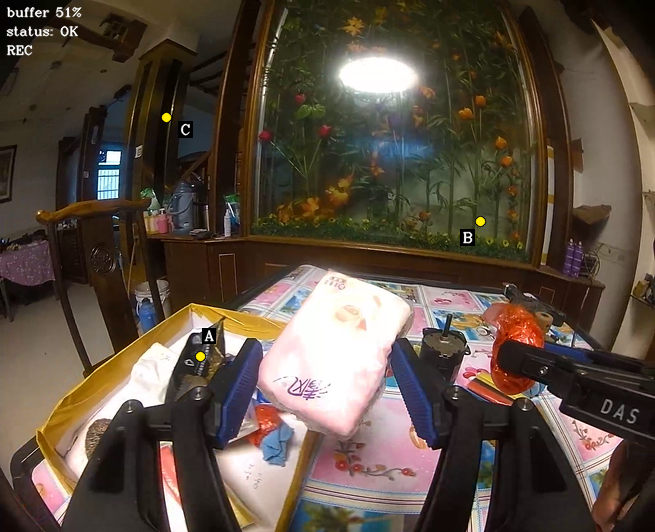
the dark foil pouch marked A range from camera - 22.1 cm
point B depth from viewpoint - 126.1 cm
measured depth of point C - 156.0 cm
